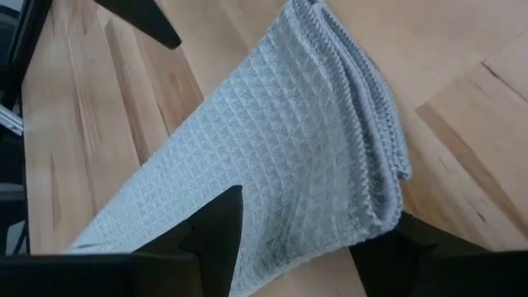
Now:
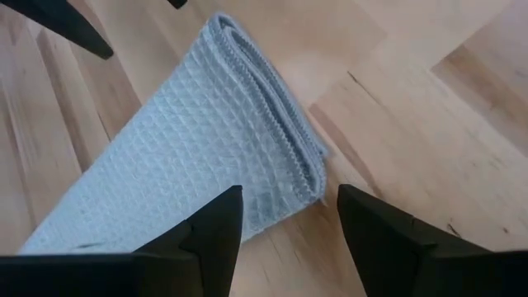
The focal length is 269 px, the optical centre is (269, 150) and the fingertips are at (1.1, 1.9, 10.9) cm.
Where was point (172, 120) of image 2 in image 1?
[239, 113]
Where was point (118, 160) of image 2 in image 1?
[177, 155]
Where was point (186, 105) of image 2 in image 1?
[256, 96]
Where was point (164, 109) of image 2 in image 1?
[231, 101]
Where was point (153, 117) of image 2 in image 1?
[219, 110]
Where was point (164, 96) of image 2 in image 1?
[232, 86]
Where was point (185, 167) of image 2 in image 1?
[250, 170]
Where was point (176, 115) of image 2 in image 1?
[245, 109]
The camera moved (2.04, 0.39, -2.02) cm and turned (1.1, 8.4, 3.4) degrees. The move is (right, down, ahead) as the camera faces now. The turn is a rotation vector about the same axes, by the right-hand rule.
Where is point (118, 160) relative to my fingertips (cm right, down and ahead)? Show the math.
Same point in image 1: (177, 155)
Lens distortion: small, but the shift is too small to rely on once the turn is undone
Estimated depth: about 16.9 cm
Right of the camera = (x - centre x) * depth / focal length = (118 - 269) * 16.9 / 269 = -9.5 cm
Down from the camera = (y - centre y) * depth / focal length = (160 - 150) * 16.9 / 269 = 0.6 cm
Offset = (right, down, depth) - fingertips = (-9.5, 0.6, 16.9) - (1.1, 1.9, 10.9) = (-10.6, -1.3, 6.0) cm
If I closed now, would that point be between the fingertips? no
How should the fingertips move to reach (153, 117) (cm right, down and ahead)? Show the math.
Same point in image 1: (219, 110)
Lens distortion: small
Without the rotation = (219, 110) rotated by (-1.1, -8.4, -3.4) degrees = (175, 118)
Disparity in x = 175 - 153 = 22 px
Pixels from centre = 175 - 269 = -94 px
Depth = (focal length * move right - pixels from centre * move ahead) / disparity = (269 * 2.04 - (-94) * (-2.02)) / 22 = (548.76 - 189.88) / 22 = 358.88 / 22 = 16.3 cm
Right of the camera = (x - centre x) * depth / focal length = (153 - 269) * 16.3 / 269 = -7.0 cm
Down from the camera = (y - centre y) * depth / focal length = (117 - 150) * 16.3 / 269 = -2.0 cm
Offset = (right, down, depth) - fingertips = (-7.0, -2.0, 16.3) - (1.1, 1.9, 10.9) = (-8.1, -3.9, 5.4) cm
If I closed now, would that point be between the fingertips? no
